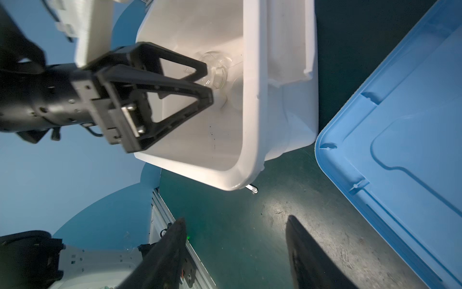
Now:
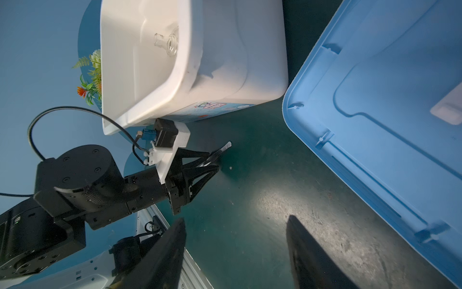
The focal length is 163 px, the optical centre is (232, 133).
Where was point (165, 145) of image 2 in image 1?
moved
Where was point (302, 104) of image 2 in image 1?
[336, 146]
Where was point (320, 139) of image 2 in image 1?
[355, 186]
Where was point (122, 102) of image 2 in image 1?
hidden
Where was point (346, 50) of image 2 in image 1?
[388, 102]
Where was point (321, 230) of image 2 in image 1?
[351, 274]
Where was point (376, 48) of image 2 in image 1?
[421, 107]
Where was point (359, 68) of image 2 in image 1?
[401, 124]
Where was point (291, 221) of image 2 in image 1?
on the gripper
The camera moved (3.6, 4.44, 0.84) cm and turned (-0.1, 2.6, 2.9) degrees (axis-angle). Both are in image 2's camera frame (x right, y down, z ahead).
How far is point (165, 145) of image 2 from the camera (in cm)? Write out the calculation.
In image 1: it moved, so can't triangulate
Estimated depth ≈ 22.5 cm
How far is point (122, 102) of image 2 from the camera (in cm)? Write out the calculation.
In image 1: hidden, so can't triangulate
Estimated depth ≈ 33.3 cm
